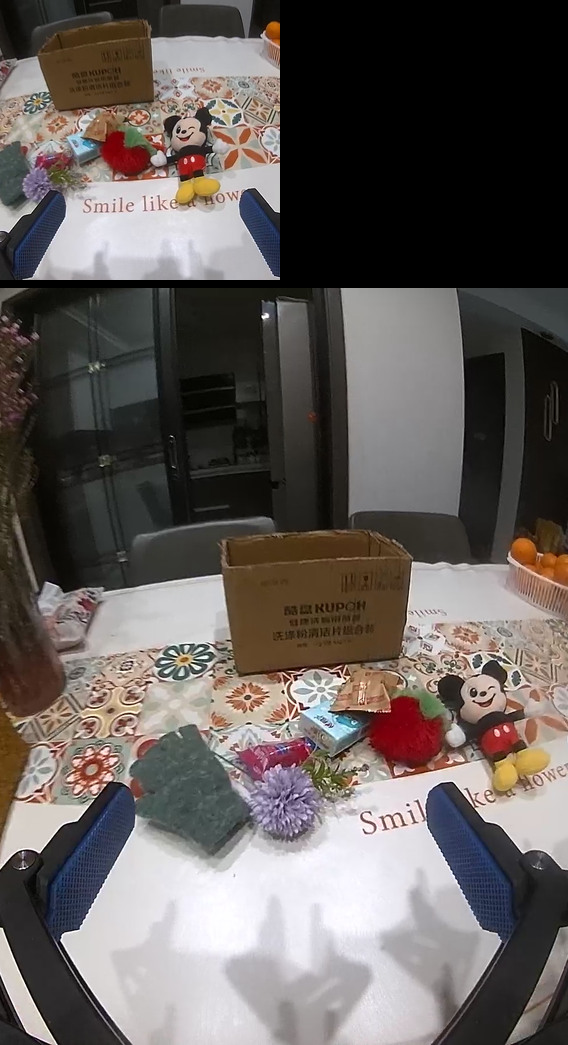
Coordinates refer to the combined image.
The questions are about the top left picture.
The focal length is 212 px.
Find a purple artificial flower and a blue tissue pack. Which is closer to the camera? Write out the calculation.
Purple artificial flower: at (38, 183), depth ≈ 27.4 cm
Blue tissue pack: at (81, 147), depth ≈ 33.9 cm
Compare the depths: 27.4 < 33.9
Answer: purple artificial flower
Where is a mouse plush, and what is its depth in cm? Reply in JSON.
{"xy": [189, 147], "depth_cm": 32.5}
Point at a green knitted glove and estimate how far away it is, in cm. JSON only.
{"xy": [7, 173], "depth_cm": 29.9}
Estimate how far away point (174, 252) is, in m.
0.249
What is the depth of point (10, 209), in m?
0.292
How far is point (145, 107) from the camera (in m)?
0.458
